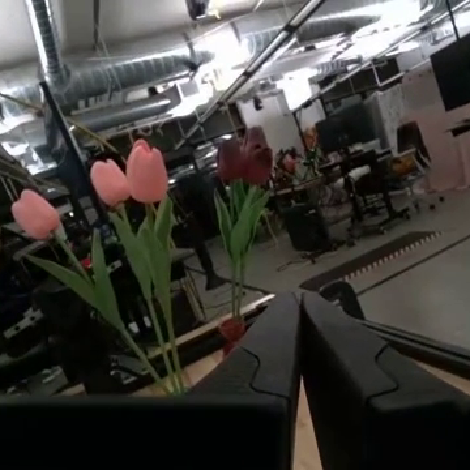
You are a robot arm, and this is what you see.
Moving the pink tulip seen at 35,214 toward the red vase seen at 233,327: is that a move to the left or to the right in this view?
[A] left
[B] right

B

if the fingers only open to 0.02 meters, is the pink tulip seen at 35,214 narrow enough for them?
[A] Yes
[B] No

B

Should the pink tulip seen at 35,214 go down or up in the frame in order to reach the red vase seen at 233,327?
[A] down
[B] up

A

